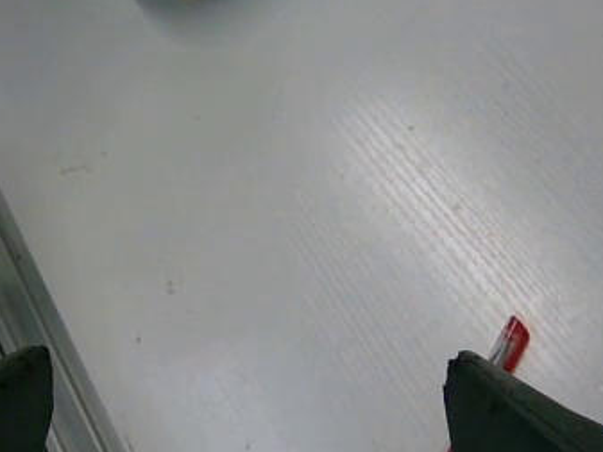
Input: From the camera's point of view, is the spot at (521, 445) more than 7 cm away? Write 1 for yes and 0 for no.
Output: 1
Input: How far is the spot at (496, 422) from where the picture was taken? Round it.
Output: 11 cm
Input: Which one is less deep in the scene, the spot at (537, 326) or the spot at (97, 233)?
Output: The spot at (537, 326)
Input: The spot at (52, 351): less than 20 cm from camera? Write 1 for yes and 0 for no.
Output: 0
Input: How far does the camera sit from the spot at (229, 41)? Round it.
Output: 48 cm
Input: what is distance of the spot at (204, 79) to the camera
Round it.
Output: 48 cm
